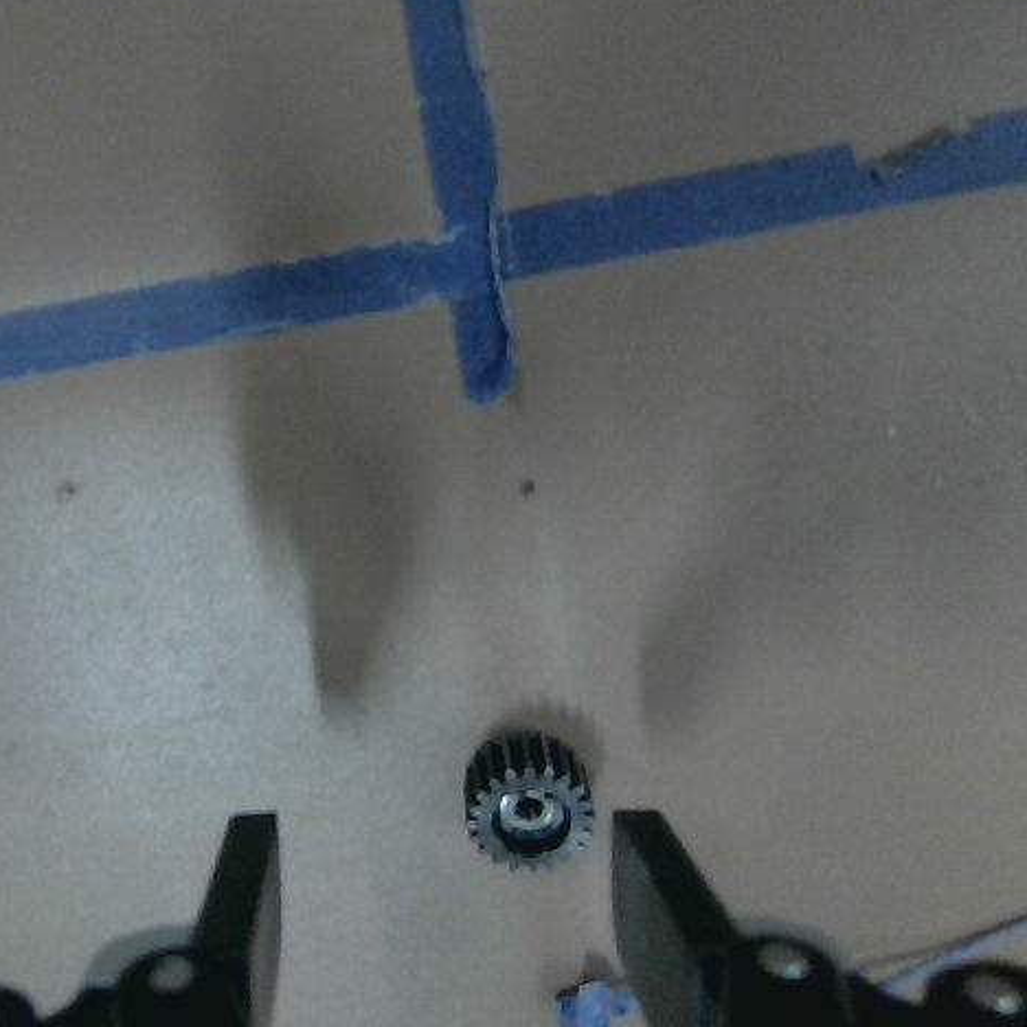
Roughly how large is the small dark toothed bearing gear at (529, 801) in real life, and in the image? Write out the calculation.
Actual size ≈ 2.3 cm
Edges: (529, 731), (529, 867)
Apparent size = 867 − 731 = 136 px
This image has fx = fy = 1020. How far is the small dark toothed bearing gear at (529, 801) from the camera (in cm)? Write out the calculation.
Depth = focal length × actual size ÷ apparent size = 1020 × 2.3 ÷ 136 = 17.2 cm
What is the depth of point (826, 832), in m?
0.184
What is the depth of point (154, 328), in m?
0.158
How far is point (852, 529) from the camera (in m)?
0.165
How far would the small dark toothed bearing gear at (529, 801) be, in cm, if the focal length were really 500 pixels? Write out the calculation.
Depth = focal length × actual size ÷ apparent size = 500 × 2.3 ÷ 136 = 8.5 cm
